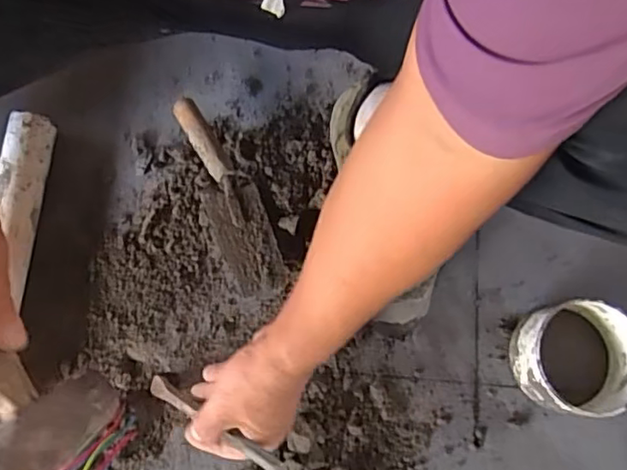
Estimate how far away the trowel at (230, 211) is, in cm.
63.5
